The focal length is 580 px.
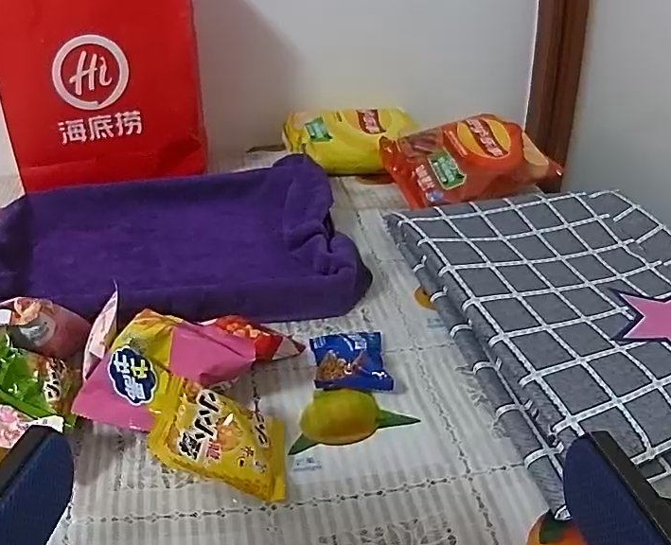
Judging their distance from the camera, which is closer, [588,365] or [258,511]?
[258,511]

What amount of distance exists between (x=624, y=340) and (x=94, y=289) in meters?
0.443

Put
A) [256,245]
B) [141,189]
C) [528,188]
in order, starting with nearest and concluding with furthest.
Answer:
1. [256,245]
2. [141,189]
3. [528,188]

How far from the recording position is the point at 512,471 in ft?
1.116

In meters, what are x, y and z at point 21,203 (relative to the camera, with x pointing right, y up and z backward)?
(-0.338, 0.073, -0.561)

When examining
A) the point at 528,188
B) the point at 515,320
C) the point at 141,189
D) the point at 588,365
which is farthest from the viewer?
the point at 528,188

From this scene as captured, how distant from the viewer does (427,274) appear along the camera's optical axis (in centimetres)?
49.1

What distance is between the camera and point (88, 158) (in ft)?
2.010

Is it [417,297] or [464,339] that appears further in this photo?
[417,297]

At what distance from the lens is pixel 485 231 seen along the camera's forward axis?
1.731 feet

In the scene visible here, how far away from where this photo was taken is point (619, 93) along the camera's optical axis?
655 mm

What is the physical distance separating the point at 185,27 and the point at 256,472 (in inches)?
17.81

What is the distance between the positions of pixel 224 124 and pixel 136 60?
198 mm

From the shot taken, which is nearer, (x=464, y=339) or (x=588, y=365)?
(x=588, y=365)

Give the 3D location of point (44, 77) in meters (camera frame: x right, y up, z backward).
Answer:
(-0.311, 0.210, -0.544)

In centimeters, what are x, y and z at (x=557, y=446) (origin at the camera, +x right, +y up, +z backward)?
(14.0, -10.9, -33.7)

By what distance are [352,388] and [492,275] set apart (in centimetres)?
15.3

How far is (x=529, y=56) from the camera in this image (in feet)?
2.523

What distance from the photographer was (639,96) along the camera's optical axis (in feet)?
2.028

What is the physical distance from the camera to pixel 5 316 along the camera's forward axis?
0.361 metres

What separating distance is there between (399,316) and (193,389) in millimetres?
203

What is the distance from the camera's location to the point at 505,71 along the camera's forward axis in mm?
777

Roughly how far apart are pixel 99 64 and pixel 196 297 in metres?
0.301
